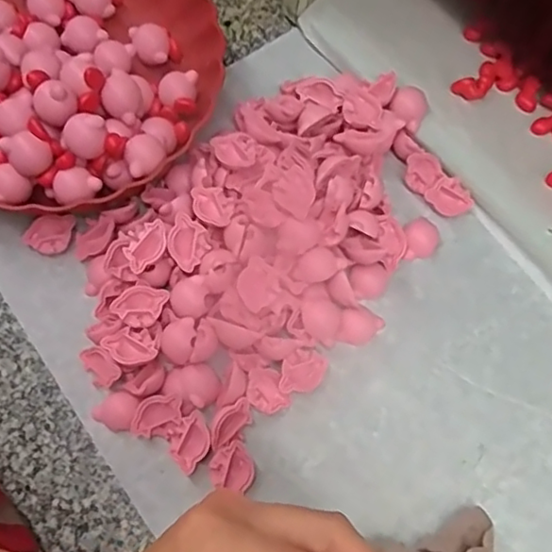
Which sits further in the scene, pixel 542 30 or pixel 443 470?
pixel 542 30

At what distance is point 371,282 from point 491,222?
0.11m

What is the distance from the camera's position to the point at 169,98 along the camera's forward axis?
0.45m

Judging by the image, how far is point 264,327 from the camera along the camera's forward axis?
386 mm

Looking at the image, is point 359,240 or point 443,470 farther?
point 359,240

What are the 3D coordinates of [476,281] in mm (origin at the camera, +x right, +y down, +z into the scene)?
(148, 7, 433)

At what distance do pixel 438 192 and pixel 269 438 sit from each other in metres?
0.23

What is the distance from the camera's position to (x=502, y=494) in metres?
0.37

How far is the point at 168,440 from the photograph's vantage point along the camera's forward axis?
1.193 feet

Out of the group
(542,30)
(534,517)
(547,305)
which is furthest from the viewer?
(542,30)

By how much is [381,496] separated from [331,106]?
0.29 metres

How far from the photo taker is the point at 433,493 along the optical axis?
36.8cm

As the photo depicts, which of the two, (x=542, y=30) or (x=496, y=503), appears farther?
(x=542, y=30)

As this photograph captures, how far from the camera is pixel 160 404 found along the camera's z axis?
36.4 cm

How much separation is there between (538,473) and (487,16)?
0.36 meters

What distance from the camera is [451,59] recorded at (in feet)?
1.62

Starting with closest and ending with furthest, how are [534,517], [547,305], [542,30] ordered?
[534,517] < [547,305] < [542,30]

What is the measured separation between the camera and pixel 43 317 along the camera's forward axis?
39.7 centimetres

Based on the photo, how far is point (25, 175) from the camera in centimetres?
40.0

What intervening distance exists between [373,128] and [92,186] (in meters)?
0.21

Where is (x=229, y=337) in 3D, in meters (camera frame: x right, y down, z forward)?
(-0.031, 0.042, 0.369)

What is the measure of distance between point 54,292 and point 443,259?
28.7 centimetres

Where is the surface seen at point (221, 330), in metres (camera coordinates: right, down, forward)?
(-0.036, 0.037, 0.370)
